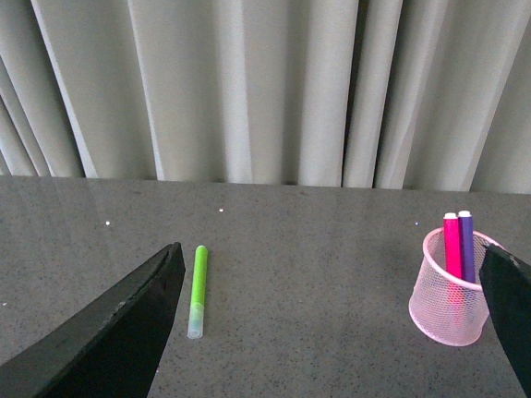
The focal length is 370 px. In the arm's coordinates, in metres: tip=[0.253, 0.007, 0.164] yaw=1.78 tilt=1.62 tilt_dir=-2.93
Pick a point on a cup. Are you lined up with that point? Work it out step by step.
Cup: at (452, 304)
Where the gripper would land if lowered vertically: below the picture
Error right in the picture ≈ 0.155 m
Error up in the picture ≈ 0.189 m
Picture right, in the arm's axes = (cos(yaw), sin(yaw)) = (cos(1.78), sin(1.78)) = (-0.208, 0.978)
Picture up, in the arm's axes = (-sin(yaw), cos(yaw)) = (-0.978, -0.208)
Move = error right · picture right + error up · picture up = 0.155 · (-0.208, 0.978) + 0.189 · (-0.978, -0.208) = (-0.217, 0.112) m
Goal = tip + move = (0.253, 0.007) + (-0.217, 0.112) = (0.036, 0.119) m
Length of the move = √((-0.217)² + 0.112²) = 0.244 m
Lined up (within 0.02 m)? 0.244 ≥ 0.02, so no
